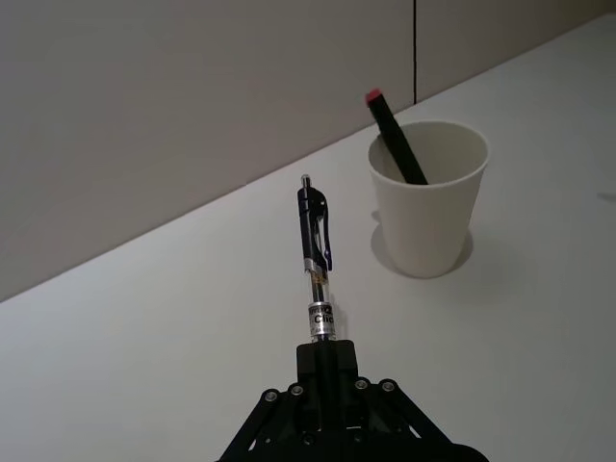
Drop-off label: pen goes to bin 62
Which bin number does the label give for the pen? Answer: Bin 62
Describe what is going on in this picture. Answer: A black gripper at the bottom of the view is lined up with a black and silver pen above a pale, plain surface. To the right is a white cup with a dark, red-ended stick-like item leaning inside it. A plain light-coloured wall or panel runs along the back.
depth of point (173, 158) relative to point (453, 220), how much more
Answer in meters. No need to be exact. Answer: 0.14 meters
i need the depth for point (593, 260)
Answer in meters. No need to be exact. Answer: 0.29 meters
What distance separates point (243, 132) from the camera? Answer in meters. No need to be exact. Answer: 0.43 meters
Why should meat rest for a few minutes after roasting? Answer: Resting helps the meat hold on to its juices when it is cut.
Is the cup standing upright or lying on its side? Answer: The cup is standing upright.
The white paper cup at (430, 202): less than 0.2 meters from camera? (yes/no) Answer: no
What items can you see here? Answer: A pen, a cup, a black stick-like item with a red end, and a gripper.
